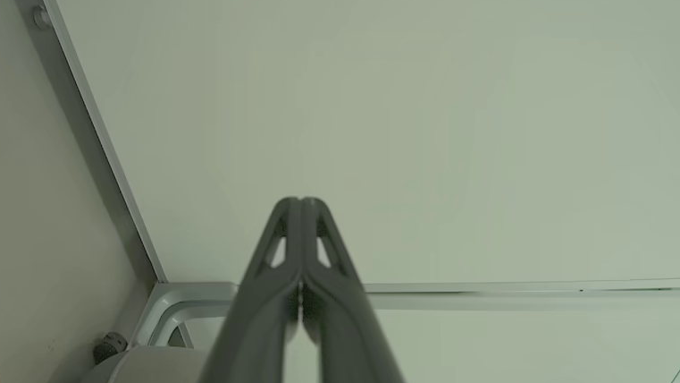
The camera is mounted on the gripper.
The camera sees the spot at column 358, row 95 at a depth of 0.659 m.
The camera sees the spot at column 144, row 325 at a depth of 0.842 m.
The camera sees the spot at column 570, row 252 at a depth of 0.831 m.
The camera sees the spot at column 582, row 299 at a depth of 0.890 m.
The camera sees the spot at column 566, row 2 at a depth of 0.572 m.
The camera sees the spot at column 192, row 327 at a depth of 1.011 m.
